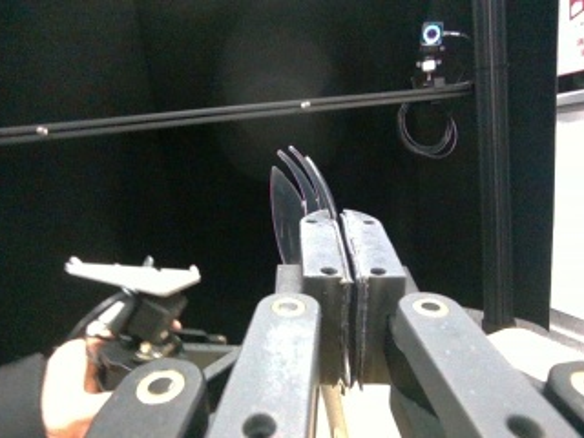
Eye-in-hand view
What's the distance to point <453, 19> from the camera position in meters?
1.39 m or so.
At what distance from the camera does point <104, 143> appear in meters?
1.10 m.
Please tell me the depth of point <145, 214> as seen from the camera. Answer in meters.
Depth: 1.17 m.
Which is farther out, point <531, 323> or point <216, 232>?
Probably point <531, 323>.
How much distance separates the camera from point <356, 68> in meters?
It's 1.34 m away.
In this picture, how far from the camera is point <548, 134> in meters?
I'd estimate 1.25 m.
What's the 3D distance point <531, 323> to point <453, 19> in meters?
~1.15 m
